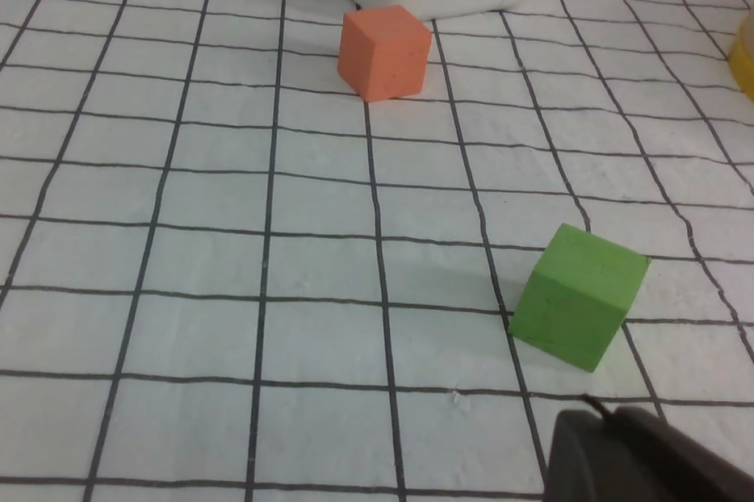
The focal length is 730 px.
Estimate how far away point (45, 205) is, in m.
0.31
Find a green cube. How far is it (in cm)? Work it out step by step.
Location: (588, 274)
Opposite edges: (551, 354), (603, 240)
Apparent span = sqrt((603 - 551)^2 + (354 - 240)^2) = 125 px
Physical span ≈ 4.6 cm
Distance from the camera = focal length * physical span / apparent span = 730 * 4.6 / 125 = 26.9 cm
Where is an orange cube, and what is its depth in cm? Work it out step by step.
Location: (387, 39)
Opposite edges: (339, 54), (428, 54)
Apparent span = 428 - 339 = 89 px
Physical span ≈ 4.8 cm
Distance from the camera = focal length * physical span / apparent span = 730 * 4.8 / 89 = 39.4 cm
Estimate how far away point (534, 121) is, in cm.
39.4
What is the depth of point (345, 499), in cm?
22.4
